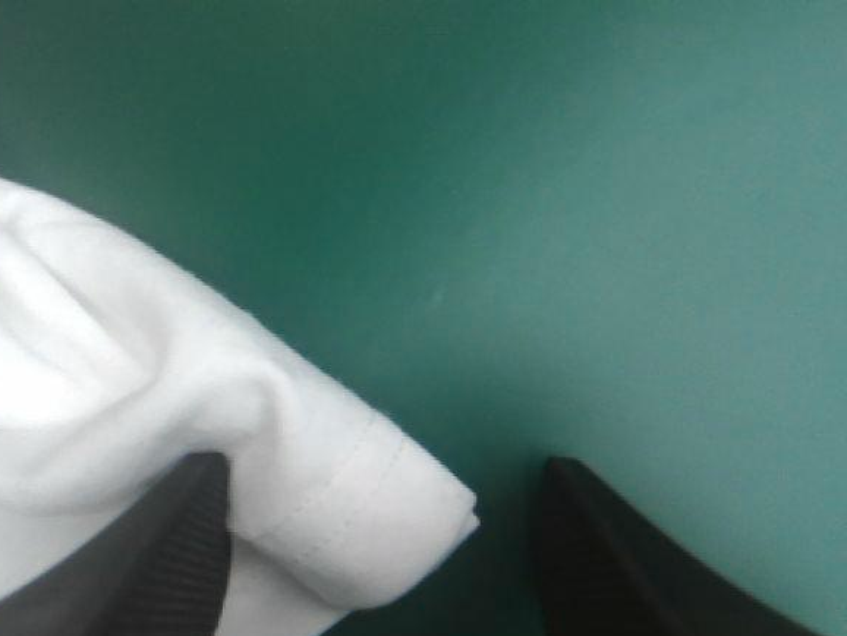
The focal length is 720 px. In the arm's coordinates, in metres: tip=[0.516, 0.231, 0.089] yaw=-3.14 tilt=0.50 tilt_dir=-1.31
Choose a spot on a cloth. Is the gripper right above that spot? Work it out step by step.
Cloth: pixel (76, 362)
Where the gripper would land: (384, 508)
Gap right in the image ≈ -0.051 m
Gap up in the image ≈ 0.024 m
Image right, in the arm's axes = (cos(yaw), sin(yaw)) = (cos(-3.14), sin(-3.14)) = (-1.000, -0.002)
Image up, in the arm's axes = (-sin(yaw), cos(yaw)) = (0.002, -1.000)
Move = gap right × image right + gap up × image up = -0.051 × (-1.000, -0.002) + 0.024 × (0.002, -1.000) = (0.051, -0.024) m
Goal = tip + move = (0.516, 0.231) + (0.051, -0.024) = (0.567, 0.207) m
Length of the move = √(0.051² + (-0.024)²) = 0.056 m
Lined up (within 0.02 m)? 0.056 ≥ 0.02, so no
